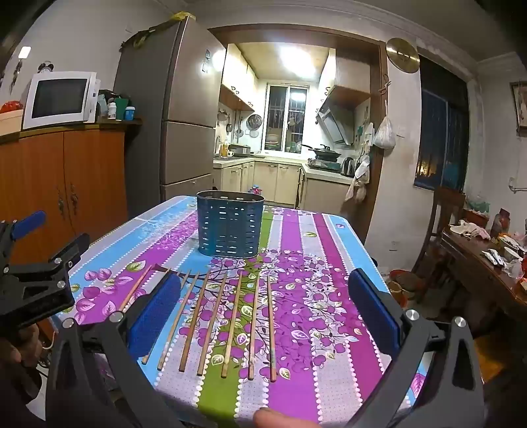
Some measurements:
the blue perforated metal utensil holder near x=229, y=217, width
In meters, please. approximately 0.144 meters
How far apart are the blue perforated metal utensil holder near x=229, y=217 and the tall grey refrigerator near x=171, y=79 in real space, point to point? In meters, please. approximately 0.931 meters
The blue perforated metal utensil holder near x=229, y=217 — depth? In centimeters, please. approximately 43.6 centimeters
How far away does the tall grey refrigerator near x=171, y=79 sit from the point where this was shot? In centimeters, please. approximately 80.8 centimeters
